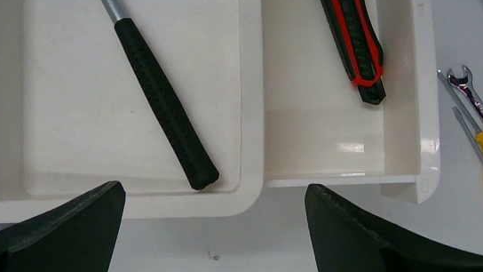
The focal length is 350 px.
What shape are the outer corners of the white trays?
Rounded

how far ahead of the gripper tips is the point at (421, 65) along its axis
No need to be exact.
Still 118mm.

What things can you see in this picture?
White trays, black-handled tool, black and red tool, metal tools, gripper fingers

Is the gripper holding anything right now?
No, nothing between its fingers

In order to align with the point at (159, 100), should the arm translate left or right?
I'm going with left.

